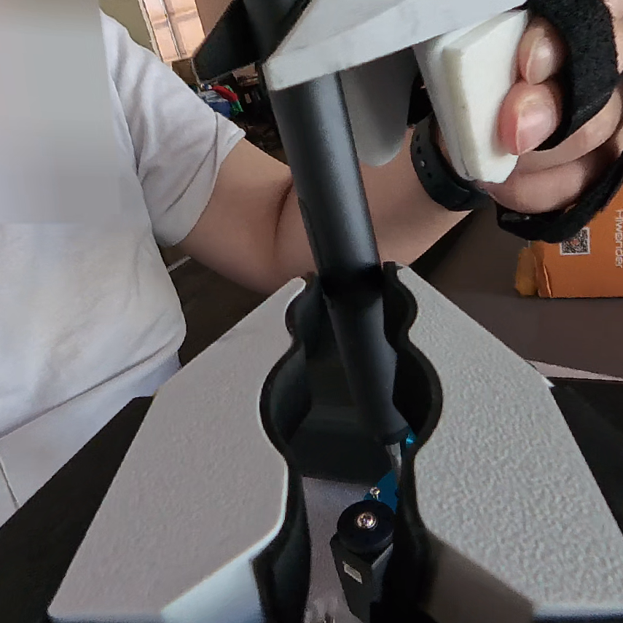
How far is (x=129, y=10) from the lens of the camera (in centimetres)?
316.6

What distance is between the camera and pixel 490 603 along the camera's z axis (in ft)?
0.208

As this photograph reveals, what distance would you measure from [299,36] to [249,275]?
1.178 feet

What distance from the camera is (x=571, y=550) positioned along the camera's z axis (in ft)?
0.219

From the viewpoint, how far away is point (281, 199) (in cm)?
45.7

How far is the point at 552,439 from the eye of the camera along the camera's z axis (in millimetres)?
82

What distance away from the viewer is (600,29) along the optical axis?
0.143 meters

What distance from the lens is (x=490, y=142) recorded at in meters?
0.149

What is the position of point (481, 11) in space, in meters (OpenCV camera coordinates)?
(0.037, -0.064, 0.124)

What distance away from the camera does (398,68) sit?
177 millimetres

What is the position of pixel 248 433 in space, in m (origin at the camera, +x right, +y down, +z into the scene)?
(-0.009, 0.018, 0.087)

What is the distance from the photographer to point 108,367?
383 millimetres

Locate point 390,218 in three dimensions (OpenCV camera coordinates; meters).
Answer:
(0.050, -0.056, 0.354)
